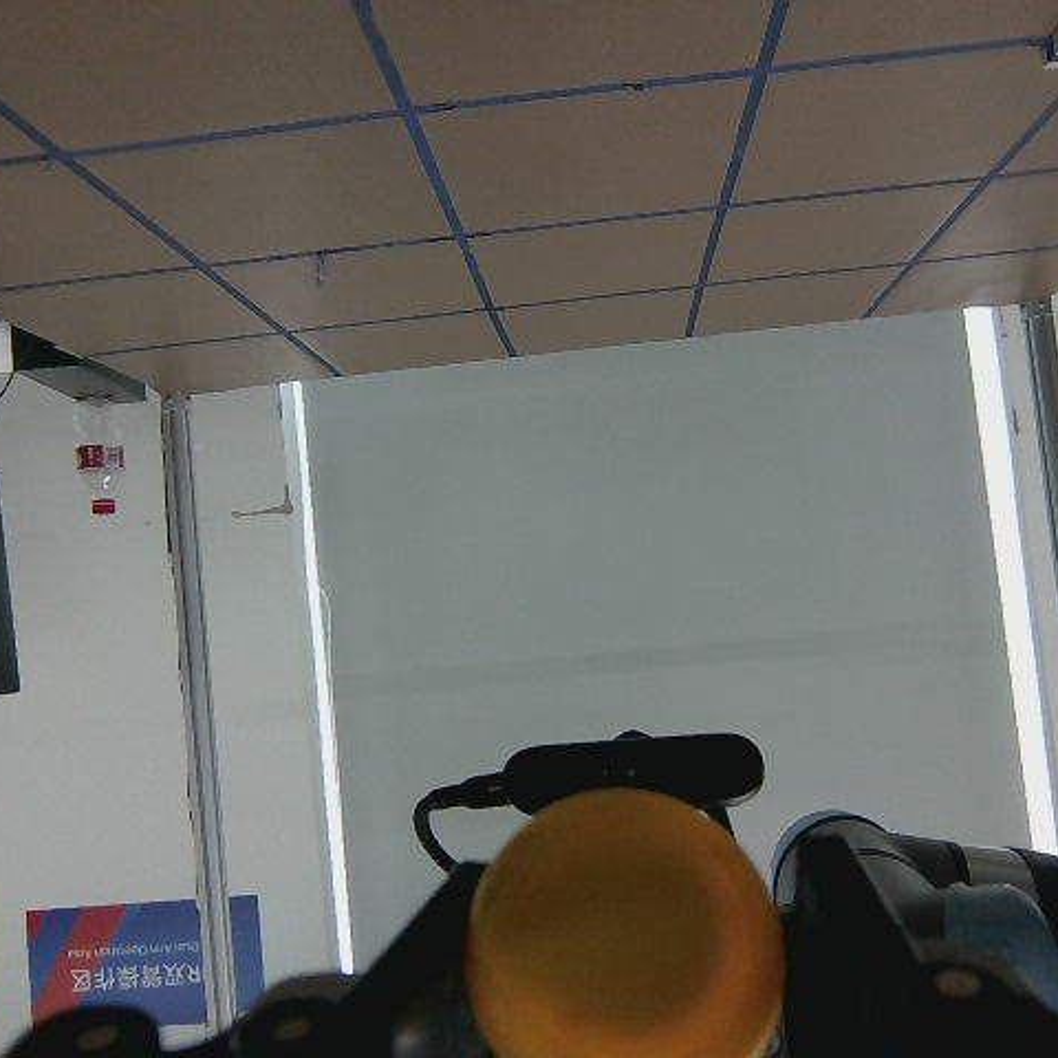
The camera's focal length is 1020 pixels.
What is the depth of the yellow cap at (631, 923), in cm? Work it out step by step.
Physical span ≈ 3.8 cm
Edge pixels: (470, 923), (779, 923)
Span in pixels = 779 − 470 = 309 px
Distance = focal length × physical span / span in pixels = 1020 × 3.8 / 309 = 12.5 cm
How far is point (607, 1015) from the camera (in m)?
0.115
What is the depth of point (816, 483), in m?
2.557
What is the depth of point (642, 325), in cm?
131.3
